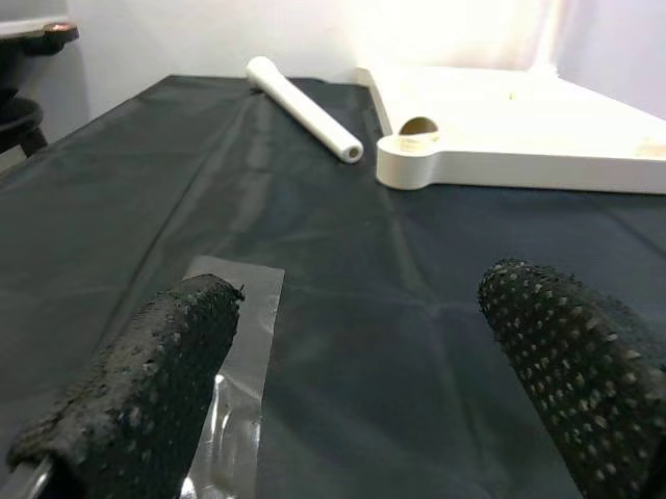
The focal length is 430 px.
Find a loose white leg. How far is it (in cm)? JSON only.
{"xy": [304, 107], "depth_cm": 50.4}
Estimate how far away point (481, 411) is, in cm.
18.2
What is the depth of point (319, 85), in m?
0.750
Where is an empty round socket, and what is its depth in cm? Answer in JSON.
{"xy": [417, 127], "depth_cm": 43.0}
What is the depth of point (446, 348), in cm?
21.3
